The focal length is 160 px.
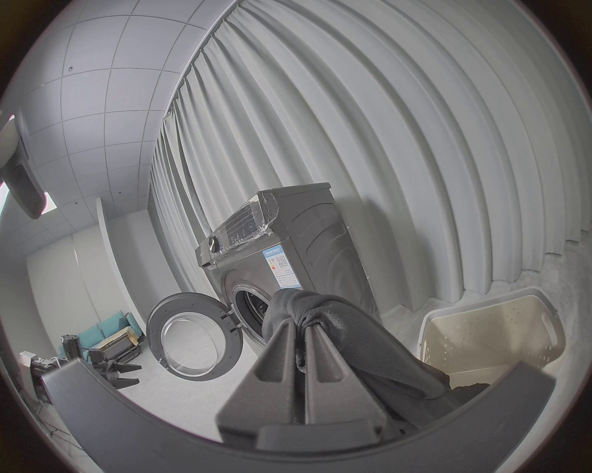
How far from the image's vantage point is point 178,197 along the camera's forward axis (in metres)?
1.55

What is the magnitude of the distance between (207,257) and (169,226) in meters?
2.14

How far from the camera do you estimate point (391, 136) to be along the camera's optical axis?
1.976ft

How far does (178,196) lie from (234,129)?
1.06m

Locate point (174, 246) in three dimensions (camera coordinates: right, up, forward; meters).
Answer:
(-1.927, -0.162, 2.167)

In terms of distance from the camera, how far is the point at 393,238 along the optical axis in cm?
71.1

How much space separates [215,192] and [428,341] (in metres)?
1.66

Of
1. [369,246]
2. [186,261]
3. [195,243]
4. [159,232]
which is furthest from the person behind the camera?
[159,232]

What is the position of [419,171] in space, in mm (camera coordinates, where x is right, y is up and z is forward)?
(542, 284, 574)

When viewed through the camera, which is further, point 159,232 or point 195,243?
point 159,232

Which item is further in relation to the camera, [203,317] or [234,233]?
[203,317]

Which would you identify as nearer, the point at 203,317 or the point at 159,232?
the point at 203,317

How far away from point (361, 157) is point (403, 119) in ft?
0.85

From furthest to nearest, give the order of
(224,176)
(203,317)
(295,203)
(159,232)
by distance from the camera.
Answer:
(159,232), (224,176), (203,317), (295,203)

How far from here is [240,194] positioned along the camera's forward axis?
1.22 metres

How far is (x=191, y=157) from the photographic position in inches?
55.02

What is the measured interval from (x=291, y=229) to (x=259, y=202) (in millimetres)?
99

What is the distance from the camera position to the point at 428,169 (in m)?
0.53

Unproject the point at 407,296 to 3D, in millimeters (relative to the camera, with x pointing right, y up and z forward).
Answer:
(623, -343, 763)

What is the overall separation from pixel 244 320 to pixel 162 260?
410.1cm

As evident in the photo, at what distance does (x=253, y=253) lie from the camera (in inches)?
16.64

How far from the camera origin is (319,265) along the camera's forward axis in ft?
1.40

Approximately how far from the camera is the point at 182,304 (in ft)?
1.91
